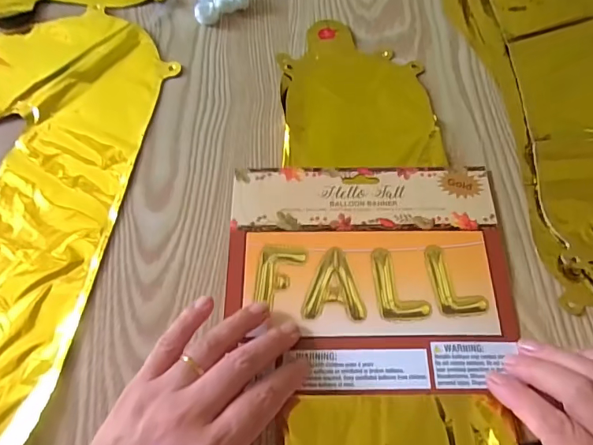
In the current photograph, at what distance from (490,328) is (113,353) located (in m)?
0.243

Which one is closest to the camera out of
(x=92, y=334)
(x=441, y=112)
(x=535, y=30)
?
(x=92, y=334)

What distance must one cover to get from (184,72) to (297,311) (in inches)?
9.43

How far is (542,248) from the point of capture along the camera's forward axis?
0.312m

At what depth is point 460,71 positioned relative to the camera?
0.391 metres

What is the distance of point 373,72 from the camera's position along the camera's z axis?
0.392 metres

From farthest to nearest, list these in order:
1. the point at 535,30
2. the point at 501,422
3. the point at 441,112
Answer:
the point at 535,30, the point at 441,112, the point at 501,422

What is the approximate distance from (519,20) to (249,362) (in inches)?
15.66

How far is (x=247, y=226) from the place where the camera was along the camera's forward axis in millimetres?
321

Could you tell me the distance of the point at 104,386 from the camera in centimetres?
27.8

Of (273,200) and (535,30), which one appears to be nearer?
(273,200)

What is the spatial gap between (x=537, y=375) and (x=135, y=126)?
1.095 feet

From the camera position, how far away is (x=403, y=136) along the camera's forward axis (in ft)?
1.181

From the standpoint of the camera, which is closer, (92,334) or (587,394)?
(587,394)

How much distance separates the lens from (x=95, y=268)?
1.036 ft

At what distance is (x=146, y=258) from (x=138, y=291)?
0.024m

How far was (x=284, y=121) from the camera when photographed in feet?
1.189

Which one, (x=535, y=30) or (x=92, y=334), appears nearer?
(x=92, y=334)

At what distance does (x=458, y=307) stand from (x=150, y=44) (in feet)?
1.135

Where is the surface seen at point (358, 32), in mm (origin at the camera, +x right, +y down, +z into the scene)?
(58, -177, 416)

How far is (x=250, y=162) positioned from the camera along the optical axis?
1.155ft

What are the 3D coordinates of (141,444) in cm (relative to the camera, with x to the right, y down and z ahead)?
(-7.6, 10.9, 22.1)

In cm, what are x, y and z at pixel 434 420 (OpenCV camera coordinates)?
(8.1, 11.5, 25.8)
